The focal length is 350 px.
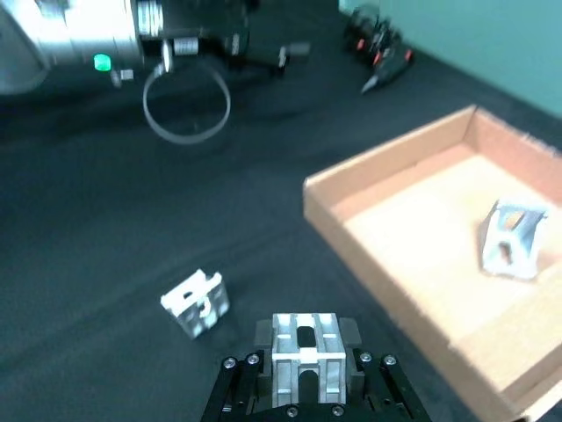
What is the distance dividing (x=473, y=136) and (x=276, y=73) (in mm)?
209

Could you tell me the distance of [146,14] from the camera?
28.9cm

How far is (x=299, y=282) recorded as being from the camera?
263mm

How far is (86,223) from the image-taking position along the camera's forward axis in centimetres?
30.8

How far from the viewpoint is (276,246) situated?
0.285 metres

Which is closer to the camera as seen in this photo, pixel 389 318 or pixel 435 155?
pixel 389 318

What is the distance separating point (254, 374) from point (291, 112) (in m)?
0.340

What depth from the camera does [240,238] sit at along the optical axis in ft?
0.957

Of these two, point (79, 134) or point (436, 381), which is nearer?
point (436, 381)

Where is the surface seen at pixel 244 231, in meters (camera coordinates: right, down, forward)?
(-0.031, 0.017, 0.297)

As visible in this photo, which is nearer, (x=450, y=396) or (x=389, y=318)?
(x=450, y=396)

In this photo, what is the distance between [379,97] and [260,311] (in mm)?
315

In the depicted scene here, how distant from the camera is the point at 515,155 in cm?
32.0

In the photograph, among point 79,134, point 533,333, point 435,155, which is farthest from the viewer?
point 79,134

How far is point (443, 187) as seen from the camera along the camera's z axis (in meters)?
0.324

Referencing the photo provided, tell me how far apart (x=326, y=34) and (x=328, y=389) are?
550mm

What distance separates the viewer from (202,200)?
32.3cm

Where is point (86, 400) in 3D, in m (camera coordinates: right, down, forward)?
(-0.120, 0.117, 0.212)

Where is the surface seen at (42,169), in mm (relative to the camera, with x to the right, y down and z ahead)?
(-249, -44, 359)

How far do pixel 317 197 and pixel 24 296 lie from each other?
237 millimetres

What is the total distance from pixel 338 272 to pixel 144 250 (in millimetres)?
160

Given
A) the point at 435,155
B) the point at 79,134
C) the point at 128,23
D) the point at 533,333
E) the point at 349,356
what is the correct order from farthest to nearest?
the point at 79,134 → the point at 435,155 → the point at 128,23 → the point at 533,333 → the point at 349,356

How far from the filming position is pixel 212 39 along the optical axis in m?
0.302
